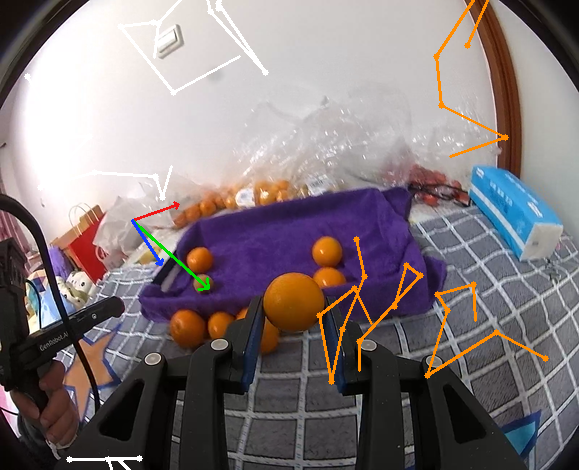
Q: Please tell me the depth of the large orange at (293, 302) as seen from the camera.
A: 10.1cm
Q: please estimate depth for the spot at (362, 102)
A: 23.7cm
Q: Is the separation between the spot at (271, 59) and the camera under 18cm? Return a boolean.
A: false
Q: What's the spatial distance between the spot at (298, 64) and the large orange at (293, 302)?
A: 49.3cm
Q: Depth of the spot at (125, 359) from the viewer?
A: 19.4cm
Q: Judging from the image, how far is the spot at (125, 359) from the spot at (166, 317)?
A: 8.7cm
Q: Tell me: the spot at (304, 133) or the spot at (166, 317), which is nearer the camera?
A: the spot at (166, 317)
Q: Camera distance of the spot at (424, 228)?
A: 26.7cm
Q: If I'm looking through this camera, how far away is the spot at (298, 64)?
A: 36.3cm
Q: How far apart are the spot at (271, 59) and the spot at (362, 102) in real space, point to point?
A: 29.2cm
